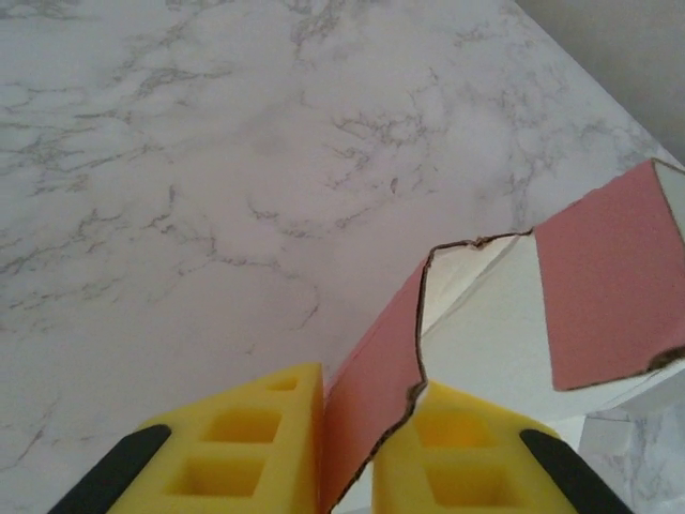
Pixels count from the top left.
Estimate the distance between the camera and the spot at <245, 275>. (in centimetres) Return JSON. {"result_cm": 22.1}
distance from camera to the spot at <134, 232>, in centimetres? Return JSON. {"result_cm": 20.6}
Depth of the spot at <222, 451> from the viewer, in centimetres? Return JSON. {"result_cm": 5.9}
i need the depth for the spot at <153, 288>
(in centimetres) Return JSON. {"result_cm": 19.8}
